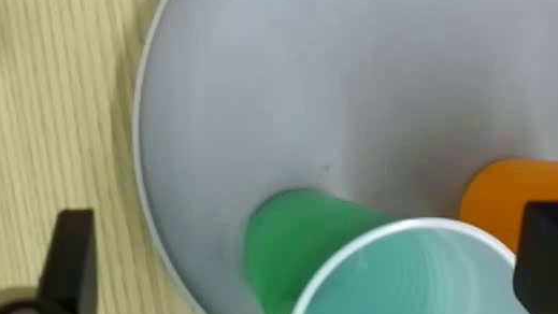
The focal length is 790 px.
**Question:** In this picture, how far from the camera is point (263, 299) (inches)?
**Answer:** About 13.1 in from the camera.

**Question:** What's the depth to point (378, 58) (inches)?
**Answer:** Approximately 15.2 in.

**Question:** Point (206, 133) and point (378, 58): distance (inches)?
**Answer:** My estimate is 3.6 in.

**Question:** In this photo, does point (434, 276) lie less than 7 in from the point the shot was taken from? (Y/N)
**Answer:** N

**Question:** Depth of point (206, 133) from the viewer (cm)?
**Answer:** I'd estimate 36.5 cm.

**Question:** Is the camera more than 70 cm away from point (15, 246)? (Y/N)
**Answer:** N

